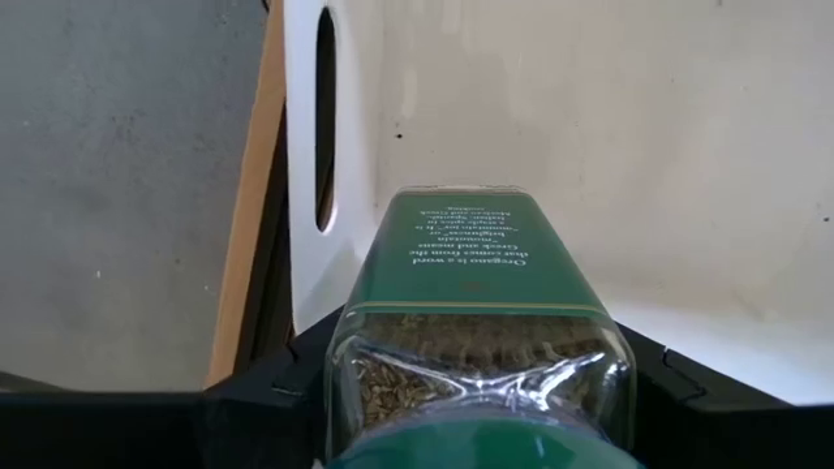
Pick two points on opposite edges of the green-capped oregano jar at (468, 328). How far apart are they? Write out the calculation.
Physical size ~ 4.7 cm
Edges: (335, 328), (618, 328)
Apparent size = 618 - 335 = 283 px
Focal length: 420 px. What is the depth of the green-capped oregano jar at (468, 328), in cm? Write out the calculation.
Distance from the camera = focal length * physical size / apparent size = 420 * 4.7 / 283 = 7.0 cm
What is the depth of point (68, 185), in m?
1.004
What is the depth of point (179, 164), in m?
0.965
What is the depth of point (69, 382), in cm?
120.7
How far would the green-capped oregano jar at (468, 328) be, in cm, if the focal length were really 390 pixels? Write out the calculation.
Distance from the camera = focal length * physical size / apparent size = 390 * 4.7 / 283 = 6.5 cm
